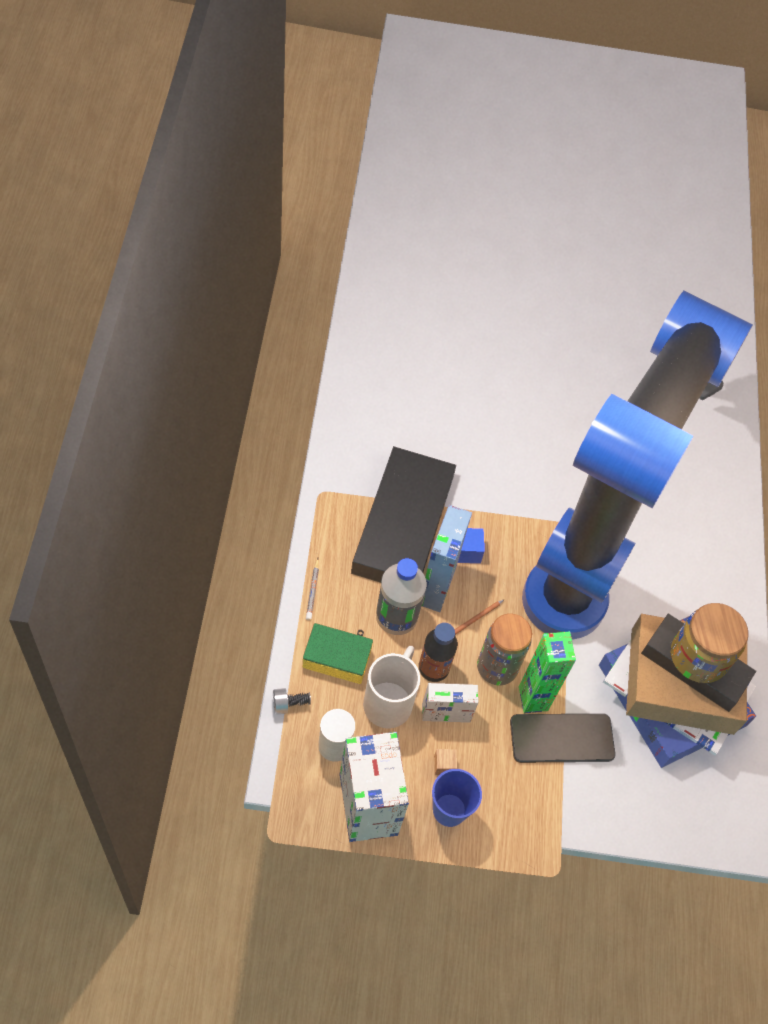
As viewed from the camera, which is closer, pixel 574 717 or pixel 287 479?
pixel 574 717

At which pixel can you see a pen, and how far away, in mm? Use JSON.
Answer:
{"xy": [478, 616], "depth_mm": 1966}

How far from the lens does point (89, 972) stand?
2.438 m

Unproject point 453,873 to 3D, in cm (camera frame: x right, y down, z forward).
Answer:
(14.5, 75.3, 259.5)

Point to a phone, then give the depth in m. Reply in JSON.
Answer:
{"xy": [562, 738], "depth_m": 1.875}

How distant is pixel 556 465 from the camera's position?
2.132 meters

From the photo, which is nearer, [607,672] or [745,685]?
[745,685]

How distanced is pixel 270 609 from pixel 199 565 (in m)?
0.284

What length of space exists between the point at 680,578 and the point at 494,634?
0.402 metres

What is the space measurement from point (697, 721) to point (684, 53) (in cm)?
257.0

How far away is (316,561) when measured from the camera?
78.44 inches

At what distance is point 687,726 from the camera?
1.853 m

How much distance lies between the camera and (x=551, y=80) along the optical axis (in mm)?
2617

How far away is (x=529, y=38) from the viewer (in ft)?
8.784

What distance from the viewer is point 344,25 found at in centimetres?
384.3

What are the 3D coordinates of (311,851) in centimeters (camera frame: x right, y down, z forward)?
(-15.1, 70.6, 259.2)

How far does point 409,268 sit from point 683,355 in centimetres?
76.4

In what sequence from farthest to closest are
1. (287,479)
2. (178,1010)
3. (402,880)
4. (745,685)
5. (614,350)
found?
(287,479) > (402,880) > (178,1010) > (614,350) > (745,685)

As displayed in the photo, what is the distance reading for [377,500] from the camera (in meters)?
2.016
